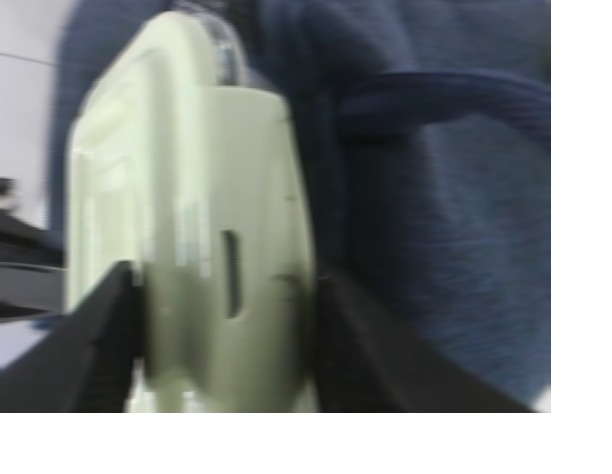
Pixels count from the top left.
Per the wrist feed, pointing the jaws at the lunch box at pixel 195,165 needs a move up.
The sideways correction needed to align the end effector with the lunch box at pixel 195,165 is 0.6 cm to the left.
